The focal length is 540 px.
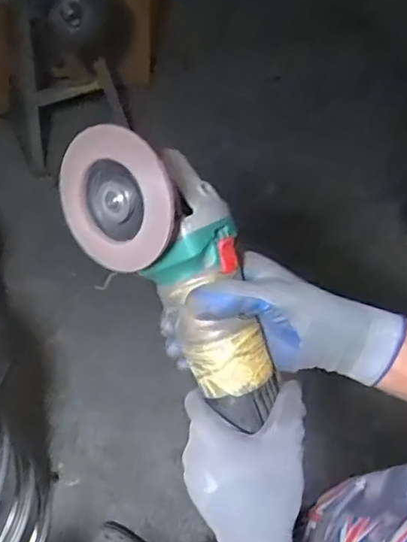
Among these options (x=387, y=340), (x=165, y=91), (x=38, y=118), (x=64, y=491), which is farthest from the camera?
(x=165, y=91)

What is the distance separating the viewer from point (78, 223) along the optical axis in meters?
0.399

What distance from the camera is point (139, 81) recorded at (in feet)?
6.189

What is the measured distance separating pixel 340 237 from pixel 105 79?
1000mm

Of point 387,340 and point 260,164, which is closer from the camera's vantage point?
point 387,340

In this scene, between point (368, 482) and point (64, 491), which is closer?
point (368, 482)

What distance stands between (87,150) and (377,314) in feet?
0.838

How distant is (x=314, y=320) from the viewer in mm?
416

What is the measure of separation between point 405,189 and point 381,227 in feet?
0.575

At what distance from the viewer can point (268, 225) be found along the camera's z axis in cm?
208.0

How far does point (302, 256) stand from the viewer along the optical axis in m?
2.152

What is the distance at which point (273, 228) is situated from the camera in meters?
2.077

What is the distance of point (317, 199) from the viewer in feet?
6.444

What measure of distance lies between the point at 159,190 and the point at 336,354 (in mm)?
200

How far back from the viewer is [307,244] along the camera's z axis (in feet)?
6.932

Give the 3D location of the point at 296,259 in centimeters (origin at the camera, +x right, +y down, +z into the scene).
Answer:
(36.5, -3.8, 216.4)

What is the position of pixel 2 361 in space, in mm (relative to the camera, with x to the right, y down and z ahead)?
(-596, 270, 1542)

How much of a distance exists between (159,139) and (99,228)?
1.746 m

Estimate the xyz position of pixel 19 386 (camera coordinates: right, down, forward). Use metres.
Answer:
(-0.547, 0.341, 1.537)

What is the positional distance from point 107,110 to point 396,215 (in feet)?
3.475

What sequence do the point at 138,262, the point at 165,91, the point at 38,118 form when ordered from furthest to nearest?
the point at 165,91 → the point at 38,118 → the point at 138,262

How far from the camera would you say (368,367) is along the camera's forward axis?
1.455ft
